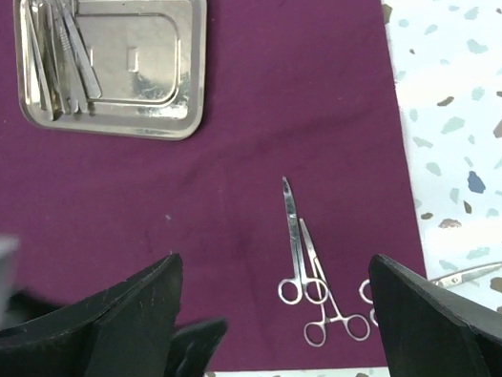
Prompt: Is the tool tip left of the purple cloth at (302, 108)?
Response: Yes

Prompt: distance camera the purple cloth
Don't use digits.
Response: Thirty-seven centimetres

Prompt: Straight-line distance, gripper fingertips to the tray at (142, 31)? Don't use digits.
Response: Thirty-six centimetres

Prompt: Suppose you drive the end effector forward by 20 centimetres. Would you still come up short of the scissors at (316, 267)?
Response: No

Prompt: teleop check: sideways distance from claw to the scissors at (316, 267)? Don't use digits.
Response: Four centimetres to the right

